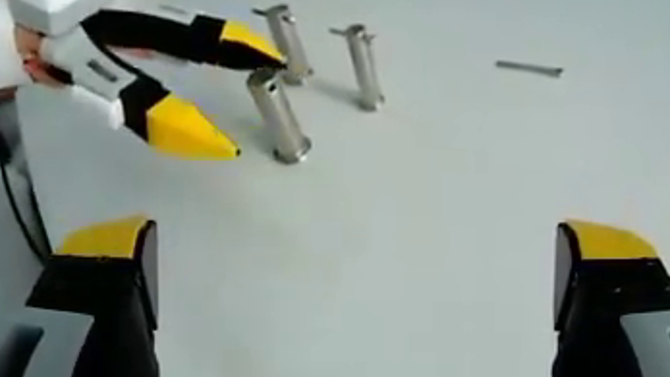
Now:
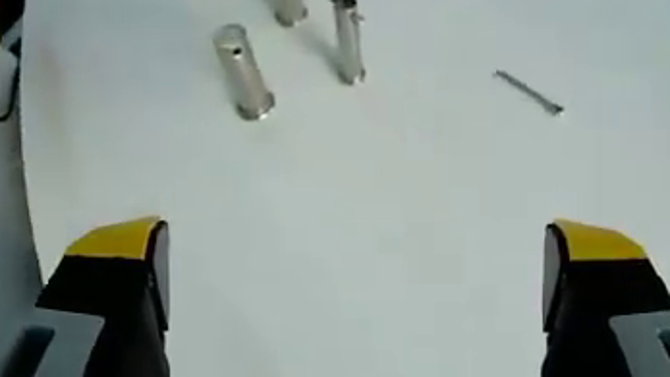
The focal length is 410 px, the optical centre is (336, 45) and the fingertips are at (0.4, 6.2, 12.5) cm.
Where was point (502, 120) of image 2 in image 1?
[515, 94]
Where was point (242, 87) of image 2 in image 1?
[280, 133]
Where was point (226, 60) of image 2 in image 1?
[263, 103]
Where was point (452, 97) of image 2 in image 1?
[466, 92]
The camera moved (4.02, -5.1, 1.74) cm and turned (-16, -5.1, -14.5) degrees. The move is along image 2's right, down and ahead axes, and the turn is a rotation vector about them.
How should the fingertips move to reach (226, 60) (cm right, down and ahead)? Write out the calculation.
Same point in image 1: (263, 103)
Lens distortion: small
Corrected for the turn = (263, 103) rotated by (16, 5.1, 14.5) degrees = (302, -27)
Parallax in y = -27 - 60 = -87 px
Pixels from centre = -27 - 45 = -72 px
Depth = (focal length * move down - pixels from centre * move ahead) / parallax = (410 * (-5.1) - (-72) * 1.74) / (-87) = (-2091 - (-125.28)) / (-87) = -1965.72 / (-87) = 22.6 cm
Right of the camera ≈ -6.2 cm
Down from the camera ≈ 0.9 cm
Offset = (right, down, depth) - fingertips = (-6.2, 0.9, 22.6) - (0.4, 6.2, 12.5) = (-6.6, -5.3, 10.1) cm
Between the fingers? no
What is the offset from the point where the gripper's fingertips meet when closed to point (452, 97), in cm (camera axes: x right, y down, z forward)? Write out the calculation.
Same point in image 1: (466, 92)
Lens distortion: small
Corrected for the turn = (466, 92) rotated by (16, 5.1, 14.5) degrees = (505, 14)
Parallax in y = 14 - 97 = -83 px
Pixels from centre = 14 - 45 = -31 px
Depth = (focal length * move down - pixels from centre * move ahead) / parallax = (410 * (-5.1) - (-31) * 1.74) / (-83) = (-2091 - (-53.94)) / (-83) = -2037.06 / (-83) = 24.5 cm
Right of the camera ≈ 7.2 cm
Down from the camera ≈ 3.2 cm
Offset = (right, down, depth) - fingertips = (7.2, 3.2, 24.5) - (0.4, 6.2, 12.5) = (6.8, -3.0, 12.0) cm
Between the fingers? no
